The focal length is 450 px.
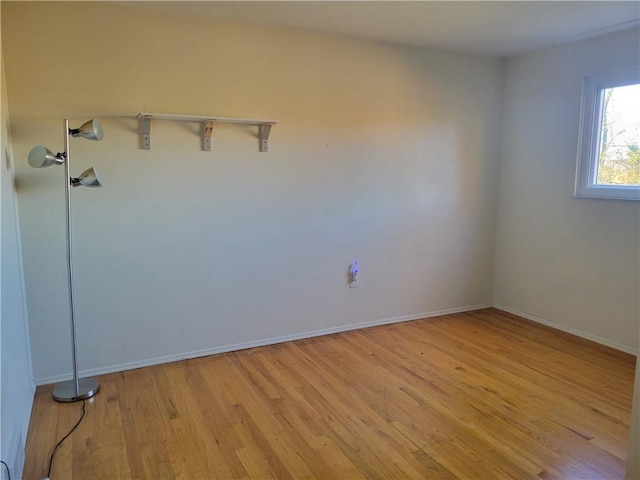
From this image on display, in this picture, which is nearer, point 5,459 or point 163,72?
point 5,459

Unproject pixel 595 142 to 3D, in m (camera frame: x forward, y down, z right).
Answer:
(3.53, -0.76, 2.16)

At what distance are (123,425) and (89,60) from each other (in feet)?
7.05

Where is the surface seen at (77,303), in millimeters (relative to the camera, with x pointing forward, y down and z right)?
(2887, 408, -1558)

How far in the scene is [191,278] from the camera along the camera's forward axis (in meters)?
3.19

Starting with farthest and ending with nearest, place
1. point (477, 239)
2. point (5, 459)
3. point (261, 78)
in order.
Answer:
point (477, 239) → point (261, 78) → point (5, 459)

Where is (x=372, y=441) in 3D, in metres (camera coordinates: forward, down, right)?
(2.25, 1.01, 0.26)

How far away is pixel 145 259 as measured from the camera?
3.03 meters

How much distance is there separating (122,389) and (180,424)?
62 cm

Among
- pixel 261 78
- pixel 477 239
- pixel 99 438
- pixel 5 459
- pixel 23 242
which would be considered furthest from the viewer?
pixel 477 239

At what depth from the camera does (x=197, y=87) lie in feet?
10.0

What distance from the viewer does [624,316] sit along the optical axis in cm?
339

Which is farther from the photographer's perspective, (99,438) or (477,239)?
(477,239)

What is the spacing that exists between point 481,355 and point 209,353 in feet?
6.56

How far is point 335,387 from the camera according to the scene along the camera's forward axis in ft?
9.22

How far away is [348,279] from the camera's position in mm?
3771

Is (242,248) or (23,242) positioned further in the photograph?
(242,248)

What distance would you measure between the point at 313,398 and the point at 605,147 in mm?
2908

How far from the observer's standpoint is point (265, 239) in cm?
340

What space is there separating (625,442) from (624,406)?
420mm

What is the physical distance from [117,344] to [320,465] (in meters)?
1.69

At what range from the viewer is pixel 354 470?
2029mm

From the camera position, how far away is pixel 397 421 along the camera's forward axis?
2.43 meters
